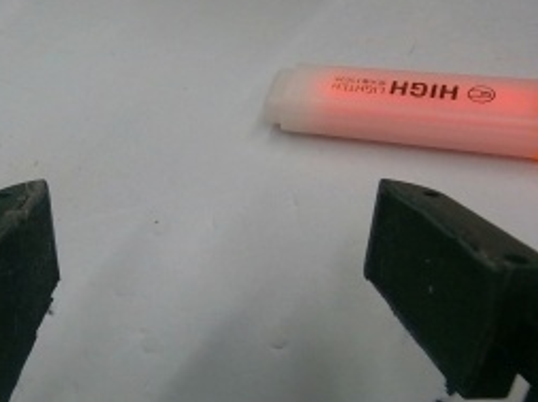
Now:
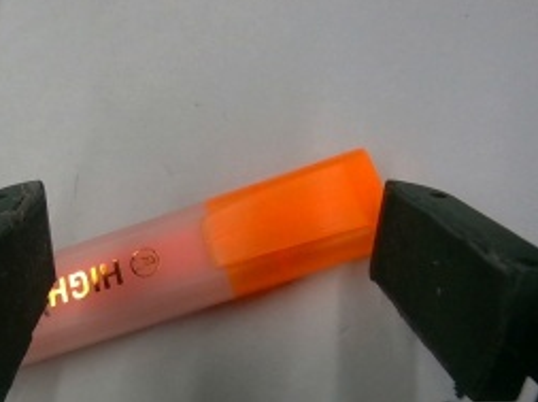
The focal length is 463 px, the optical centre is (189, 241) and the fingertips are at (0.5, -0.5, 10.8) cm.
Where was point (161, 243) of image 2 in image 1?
[498, 88]
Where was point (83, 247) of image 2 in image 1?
[431, 74]
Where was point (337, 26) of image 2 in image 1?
out of view
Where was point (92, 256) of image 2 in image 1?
[437, 78]
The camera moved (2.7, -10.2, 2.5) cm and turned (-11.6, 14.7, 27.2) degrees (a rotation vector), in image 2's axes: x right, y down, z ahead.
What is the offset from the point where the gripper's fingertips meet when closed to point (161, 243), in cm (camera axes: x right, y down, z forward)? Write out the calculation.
Match in image 1: (498, 88)
Lens distortion: small
With the camera's turn undone = (498, 88) rotated by (11.6, -14.7, -27.2) degrees = (256, -101)
Disparity in y = -101 - 243 = -344 px
Pixels from centre = -101 - 241 = -342 px
Depth = (focal length · move down - pixels from centre · move ahead) / disparity = (463 · (-10.2) - (-342) · 2.5) / (-344) = (-4722.6 - (-855)) / (-344) = -3867.6 / (-344) = 11.2 cm
Right of the camera = (x - centre x) · depth / focal length = (161 - 189) · 11.2 / 463 = -0.7 cm
Down from the camera = (y - centre y) · depth / focal length = (243 - 241) · 11.2 / 463 = 0.0 cm
Offset = (right, down, depth) - fingertips = (-0.7, 0.0, 11.2) - (0.5, -0.5, 10.8) = (-1.2, 0.5, 0.4) cm
Between the fingers? yes
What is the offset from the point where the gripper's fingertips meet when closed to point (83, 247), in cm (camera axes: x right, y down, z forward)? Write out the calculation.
Match in image 1: (431, 74)
Lens distortion: small
With the camera's turn undone = (431, 74) rotated by (11.6, -14.7, -27.2) degrees = (192, -94)
Disparity in y = -94 - 247 = -341 px
Pixels from centre = -94 - 241 = -335 px
Depth = (focal length · move down - pixels from centre · move ahead) / disparity = (463 · (-10.2) - (-335) · 2.5) / (-341) = (-4722.6 - (-837.5)) / (-341) = -3885.1 / (-341) = 11.4 cm
Right of the camera = (x - centre x) · depth / focal length = (83 - 189) · 11.4 / 463 = -2.6 cm
Down from the camera = (y - centre y) · depth / focal length = (247 - 241) · 11.4 / 463 = 0.1 cm
Offset = (right, down, depth) - fingertips = (-2.6, 0.1, 11.4) - (0.5, -0.5, 10.8) = (-3.1, 0.6, 0.6) cm
Between the fingers? maybe
